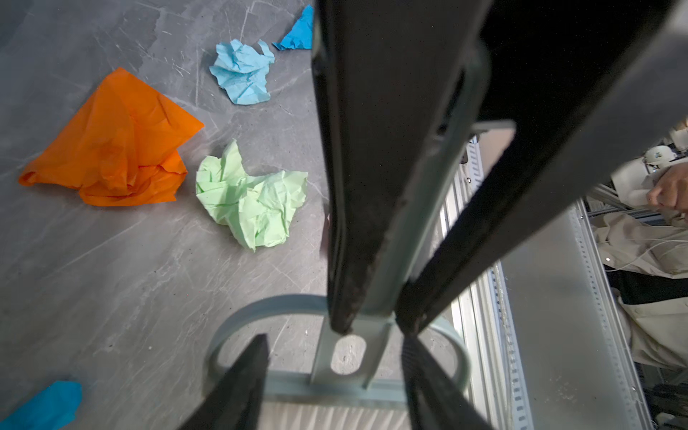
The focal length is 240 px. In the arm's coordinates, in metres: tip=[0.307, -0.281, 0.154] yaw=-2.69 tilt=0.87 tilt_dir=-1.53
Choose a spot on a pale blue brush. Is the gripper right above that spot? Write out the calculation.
Pale blue brush: pixel (345, 387)
Spot straight below the gripper: (333, 350)
Offset right in the picture ≈ 0.007 m
Offset up in the picture ≈ -0.015 m
Picture right, in the arm's axes = (cos(yaw), sin(yaw)) = (cos(-2.69), sin(-2.69)) = (-0.900, -0.436)
Picture up, in the arm's axes = (-sin(yaw), cos(yaw)) = (0.436, -0.900)
Move = offset right × picture right + offset up × picture up = 0.007 × (-0.900, -0.436) + (-0.015) × (0.436, -0.900) = (-0.013, 0.010) m
Target = tip + move = (0.307, -0.281) + (-0.013, 0.010) = (0.294, -0.271) m
Distance to move = √((-0.013)² + 0.010²) = 0.016 m
Lined up (within 0.02 m)? 0.016 < 0.02, so yes
